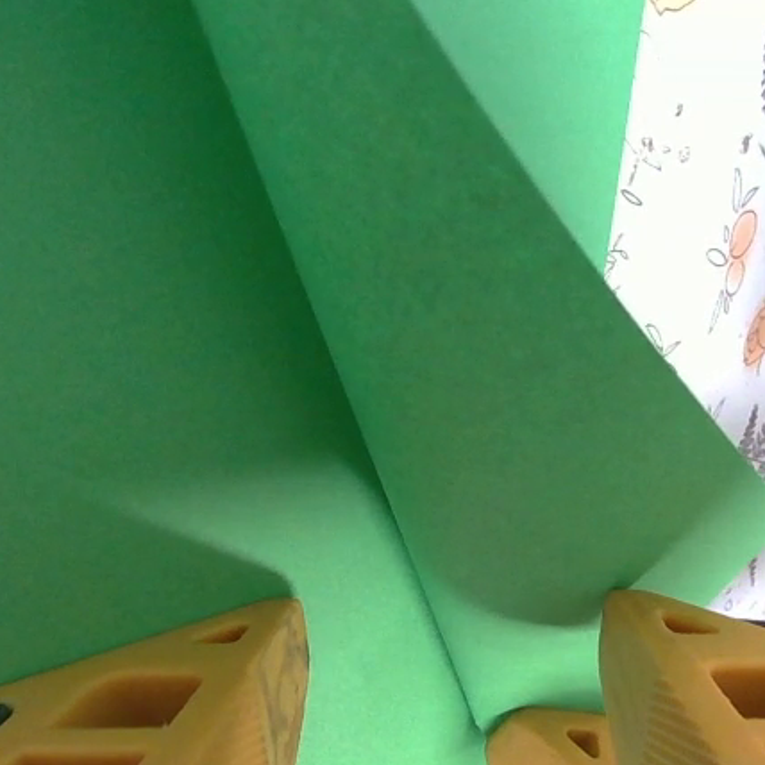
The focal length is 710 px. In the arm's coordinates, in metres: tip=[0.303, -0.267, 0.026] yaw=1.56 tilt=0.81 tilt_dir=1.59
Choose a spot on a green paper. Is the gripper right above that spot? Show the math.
Green paper: at (547, 458)
Where the gripper would land: (376, 576)
Offset right in the image: about 0.008 m
Offset up in the image: about 0.026 m
Image right, in the arm's axes = (cos(yaw), sin(yaw)) = (cos(1.56), sin(1.56)) = (0.011, 1.000)
Image up, in the arm's axes = (-sin(yaw), cos(yaw)) = (-1.000, 0.011)
Move = offset right * image right + offset up * image up = 0.008 * (0.011, 1.000) + 0.026 * (-1.000, 0.011) = (-0.026, 0.008) m
New position = tip + move = (0.303, -0.267) + (-0.026, 0.008) = (0.277, -0.259) m
Distance to move = sqrt((-0.026)^2 + 0.008^2) = 0.027 m
Lined up (within 0.02 m)? 0.027 >= 0.02, so no
